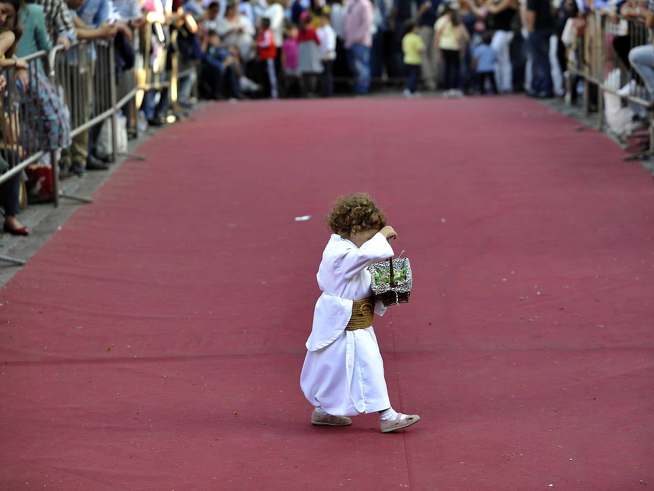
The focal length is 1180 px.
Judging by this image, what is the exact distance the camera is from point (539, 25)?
71.7 ft

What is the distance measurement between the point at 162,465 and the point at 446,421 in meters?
1.48

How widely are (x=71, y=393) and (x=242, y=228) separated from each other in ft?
14.5

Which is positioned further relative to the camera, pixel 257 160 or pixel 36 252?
pixel 257 160

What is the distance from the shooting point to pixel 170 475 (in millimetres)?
5268

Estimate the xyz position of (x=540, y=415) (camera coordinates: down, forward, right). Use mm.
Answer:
(869, 6017, 1094)

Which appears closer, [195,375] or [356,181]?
[195,375]

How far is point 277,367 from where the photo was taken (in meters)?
6.92

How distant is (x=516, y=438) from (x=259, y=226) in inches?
215

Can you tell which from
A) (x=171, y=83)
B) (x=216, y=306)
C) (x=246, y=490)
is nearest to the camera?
(x=246, y=490)

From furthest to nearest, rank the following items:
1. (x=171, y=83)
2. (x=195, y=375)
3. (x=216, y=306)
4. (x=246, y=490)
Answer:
(x=171, y=83) > (x=216, y=306) > (x=195, y=375) > (x=246, y=490)

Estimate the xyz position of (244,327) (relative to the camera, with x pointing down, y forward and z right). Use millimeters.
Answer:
(537, 7781, -544)

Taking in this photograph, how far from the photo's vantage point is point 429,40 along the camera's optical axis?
1023 inches

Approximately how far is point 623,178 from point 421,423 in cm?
741

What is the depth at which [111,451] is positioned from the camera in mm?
5584

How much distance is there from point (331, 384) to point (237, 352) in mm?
1532

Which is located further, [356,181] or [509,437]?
[356,181]

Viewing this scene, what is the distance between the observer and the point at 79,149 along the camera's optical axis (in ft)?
43.7

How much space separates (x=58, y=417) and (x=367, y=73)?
2050 centimetres

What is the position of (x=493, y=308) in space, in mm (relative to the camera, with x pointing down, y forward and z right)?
(432, 8079, 1143)

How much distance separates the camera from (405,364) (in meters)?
6.97

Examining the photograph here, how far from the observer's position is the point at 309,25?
24820 mm

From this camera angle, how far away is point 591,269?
8982 millimetres
